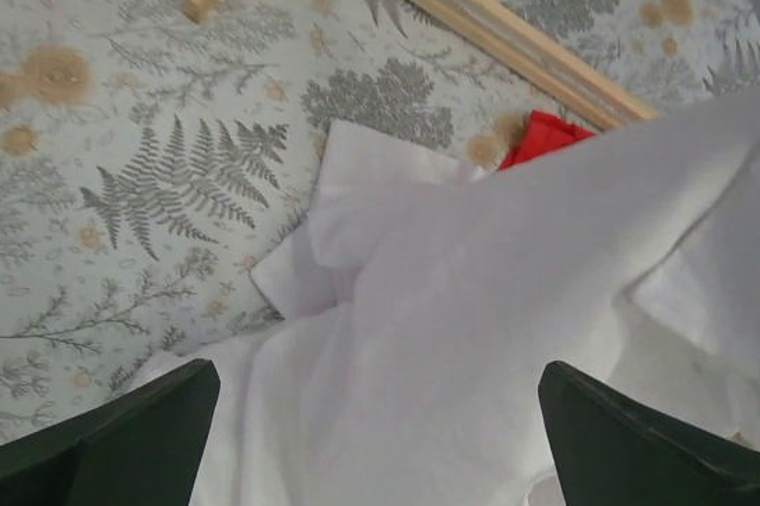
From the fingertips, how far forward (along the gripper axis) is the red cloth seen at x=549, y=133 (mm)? 336 mm more.
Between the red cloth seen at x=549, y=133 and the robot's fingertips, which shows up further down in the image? In the image, the robot's fingertips appear further down.
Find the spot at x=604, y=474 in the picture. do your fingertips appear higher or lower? The fingertips are higher in the picture.
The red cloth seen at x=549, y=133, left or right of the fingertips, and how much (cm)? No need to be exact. Just about 14 cm to the right.
